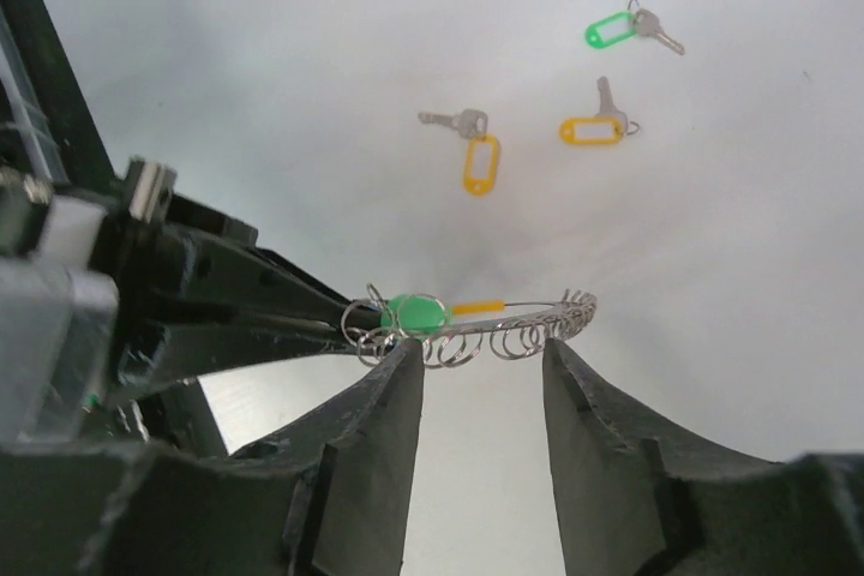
To move the green key tag near (x=609, y=30) toward the frame edge it is already nearest, should the wrist yaw left or right? left
To get the green key tag near (x=609, y=30) centred in the shot as soon as possible, should the camera turn right or left? right
